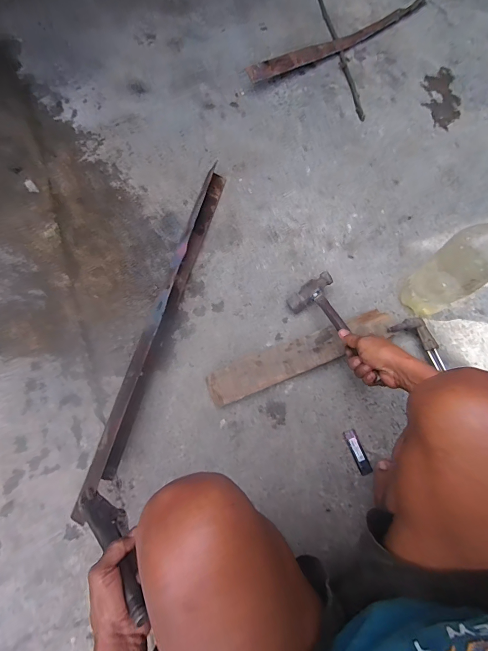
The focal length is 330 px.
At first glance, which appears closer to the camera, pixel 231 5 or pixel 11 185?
pixel 11 185

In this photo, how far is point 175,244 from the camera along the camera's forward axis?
30.91 inches

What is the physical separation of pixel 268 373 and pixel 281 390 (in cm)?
5.8

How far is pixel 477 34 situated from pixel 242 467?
1.407 m

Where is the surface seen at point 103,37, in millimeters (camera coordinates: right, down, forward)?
(-426, -870, 1007)

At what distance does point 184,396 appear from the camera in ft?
2.220

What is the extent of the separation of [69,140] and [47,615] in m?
1.037

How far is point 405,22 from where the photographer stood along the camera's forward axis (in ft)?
3.393

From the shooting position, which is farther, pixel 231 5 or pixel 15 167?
pixel 231 5

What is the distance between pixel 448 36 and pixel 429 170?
52.3cm

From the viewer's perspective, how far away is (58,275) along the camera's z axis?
0.760 metres

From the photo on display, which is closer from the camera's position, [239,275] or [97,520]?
[97,520]

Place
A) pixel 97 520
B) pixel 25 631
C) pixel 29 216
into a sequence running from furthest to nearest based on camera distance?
pixel 29 216 > pixel 25 631 > pixel 97 520

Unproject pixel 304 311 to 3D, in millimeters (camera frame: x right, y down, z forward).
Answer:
(135, -31, 745)

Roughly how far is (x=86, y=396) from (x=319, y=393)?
0.476 meters

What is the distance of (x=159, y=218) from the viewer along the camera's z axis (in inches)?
32.05

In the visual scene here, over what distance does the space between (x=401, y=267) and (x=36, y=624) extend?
966mm

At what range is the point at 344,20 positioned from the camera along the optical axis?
41.30 inches

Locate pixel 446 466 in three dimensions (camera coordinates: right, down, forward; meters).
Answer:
(0.181, 0.126, 0.297)

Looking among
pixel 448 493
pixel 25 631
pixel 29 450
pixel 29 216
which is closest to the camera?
pixel 448 493

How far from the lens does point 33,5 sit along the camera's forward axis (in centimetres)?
105.4

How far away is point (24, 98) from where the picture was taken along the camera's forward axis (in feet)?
3.053

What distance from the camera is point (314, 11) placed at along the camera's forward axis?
3.496ft
